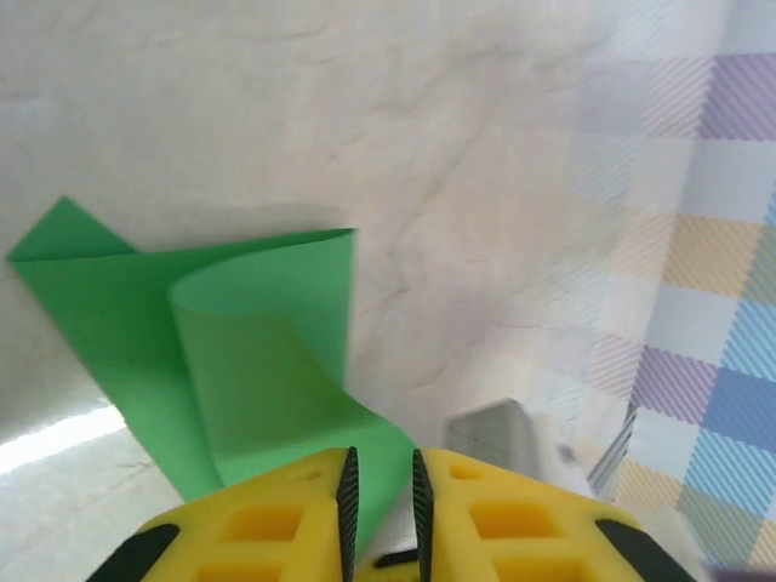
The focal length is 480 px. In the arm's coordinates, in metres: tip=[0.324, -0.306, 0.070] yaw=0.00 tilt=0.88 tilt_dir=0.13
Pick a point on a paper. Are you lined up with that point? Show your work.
Paper: at (243, 341)
Spot straight below the gripper: (240, 389)
Gap right in the image ≈ 0.003 m
Gap up in the image ≈ 0.012 m
Image right, in the arm's axes = (cos(yaw), sin(yaw)) = (cos(0.00), sin(0.00)) = (1.000, 0.000)
Image up, in the arm's axes = (-sin(yaw), cos(yaw)) = (0.000, 1.000)
Move = gap right · image right + gap up · image up = 0.003 · (1.000, 0.000) + 0.012 · (0.000, 1.000) = (0.003, 0.012) m
New position = tip + move = (0.324, -0.306) + (0.003, 0.012) = (0.327, -0.294) m
Distance to move = √(0.003² + 0.012²) = 0.012 m
Lined up (within 0.02 m)? 0.012 < 0.02, so yes
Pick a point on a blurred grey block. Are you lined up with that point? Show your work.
Blurred grey block: at (491, 434)
Spot straight below the gripper: (240, 389)
Gap right in the image ≈ 0.047 m
Gap up in the image ≈ -0.019 m
Image right, in the arm's axes = (cos(yaw), sin(yaw)) = (cos(0.00), sin(0.00)) = (1.000, 0.000)
Image up, in the arm's axes = (-sin(yaw), cos(yaw)) = (0.000, 1.000)
Move = gap right · image right + gap up · image up = 0.047 · (1.000, 0.000) + (-0.019) · (0.000, 1.000) = (0.047, -0.019) m
New position = tip + move = (0.324, -0.306) + (0.047, -0.019) = (0.371, -0.325) m
Distance to move = √(0.047² + (-0.019)²) = 0.051 m
Lined up (within 0.02 m)? 0.051 ≥ 0.02, so no
